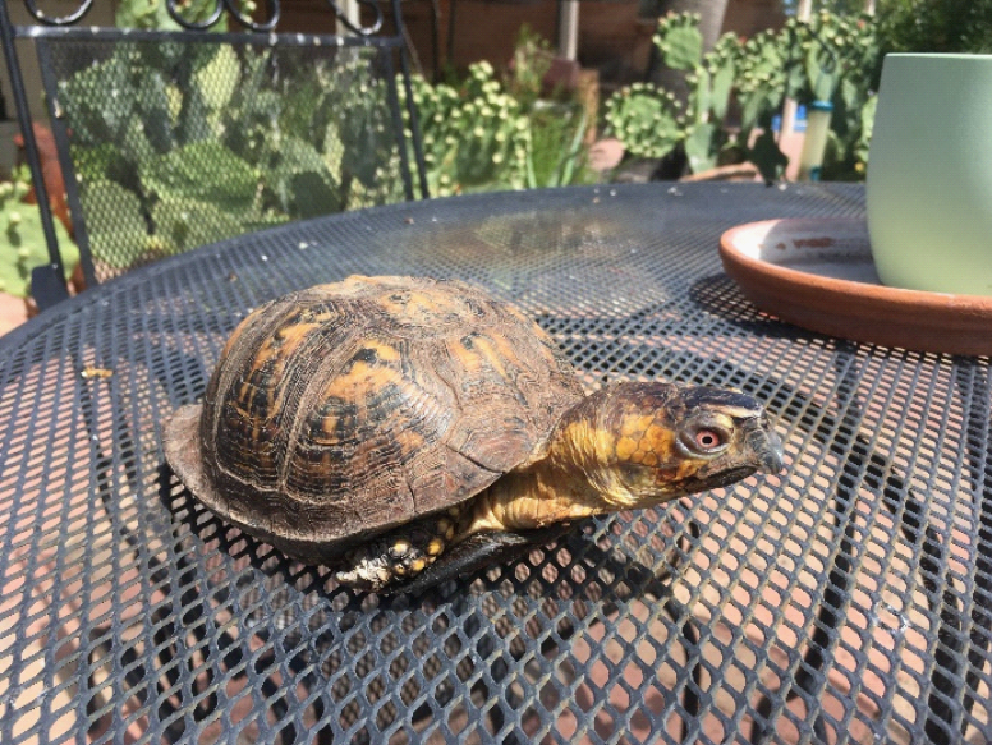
Please tell me how long the turtle shell seen at (x=368, y=410) is. Answer: That's around 125 millimeters.
what depth is the turtle shell seen at (x=368, y=410) at Answer: Depth: 249 millimeters.
